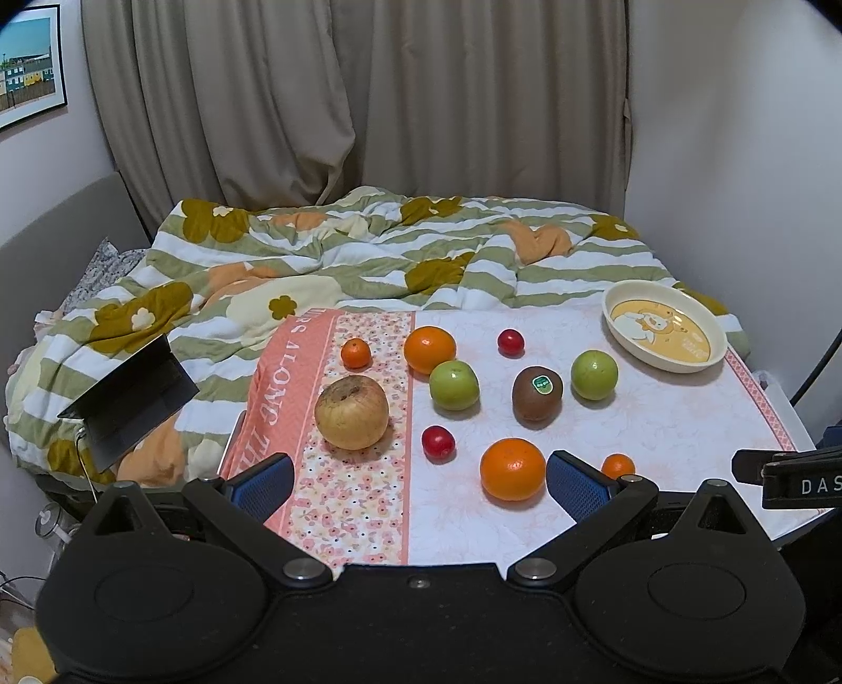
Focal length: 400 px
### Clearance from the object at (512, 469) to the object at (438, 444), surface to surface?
0.038 m

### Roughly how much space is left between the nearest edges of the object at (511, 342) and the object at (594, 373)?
0.073 m

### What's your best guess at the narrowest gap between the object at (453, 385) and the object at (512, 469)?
0.069 m

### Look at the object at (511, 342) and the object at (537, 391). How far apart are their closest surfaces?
0.064 m

